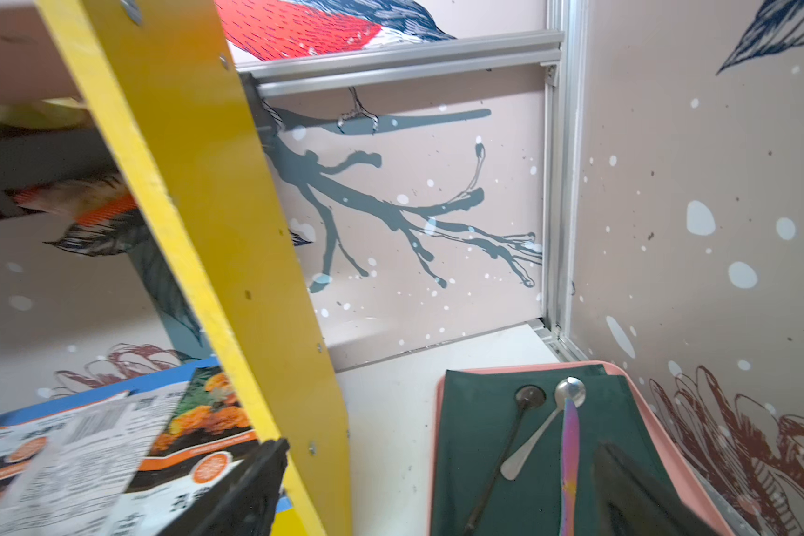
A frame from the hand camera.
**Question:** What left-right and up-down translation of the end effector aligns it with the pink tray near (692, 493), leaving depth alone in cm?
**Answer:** right: 25 centimeters, down: 23 centimeters

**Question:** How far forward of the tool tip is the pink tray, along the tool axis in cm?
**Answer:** 13 centimeters

